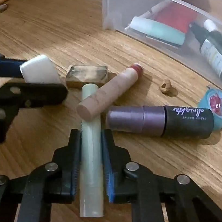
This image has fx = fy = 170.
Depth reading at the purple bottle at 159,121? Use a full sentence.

Measured from the camera, the purple bottle at 159,121 is 11.8 cm away.

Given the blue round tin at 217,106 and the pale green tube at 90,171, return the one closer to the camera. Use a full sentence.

Of the pale green tube at 90,171 and the blue round tin at 217,106, the one nearer the lens is the pale green tube.

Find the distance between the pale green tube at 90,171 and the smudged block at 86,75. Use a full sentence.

A straight line from the pale green tube at 90,171 to the smudged block at 86,75 would be 8.9 cm long.

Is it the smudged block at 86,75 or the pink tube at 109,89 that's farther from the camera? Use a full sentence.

Seen from the camera, of the smudged block at 86,75 and the pink tube at 109,89 the further one is the smudged block.

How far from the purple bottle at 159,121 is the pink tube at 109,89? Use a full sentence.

The Euclidean distance from the pink tube at 109,89 to the purple bottle at 159,121 measures 4.6 cm.

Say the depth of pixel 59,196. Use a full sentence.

Pixel 59,196 lies at roughly 6.6 cm from the camera.

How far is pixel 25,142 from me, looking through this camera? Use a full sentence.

The distance between the lens and pixel 25,142 is 12.3 cm.

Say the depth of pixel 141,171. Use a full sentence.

The estimated depth of pixel 141,171 from the camera is 7.9 cm.

